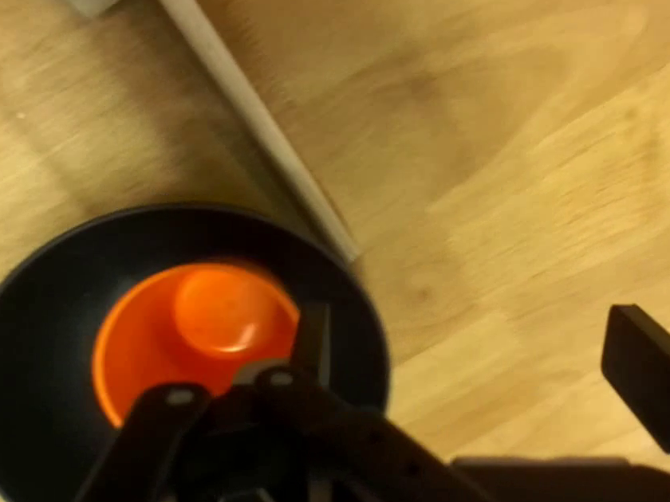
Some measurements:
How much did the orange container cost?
Can't tell from the photo.

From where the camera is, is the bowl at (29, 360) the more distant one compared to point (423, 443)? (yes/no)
no

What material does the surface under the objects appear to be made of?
Wood

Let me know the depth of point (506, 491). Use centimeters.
Depth: 8.7 cm.

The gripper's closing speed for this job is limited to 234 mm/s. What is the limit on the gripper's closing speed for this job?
The gripper's closing speed is limited to 234 mm/s.

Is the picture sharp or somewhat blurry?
The picture is somewhat blurry, with soft edges and little fine detail.

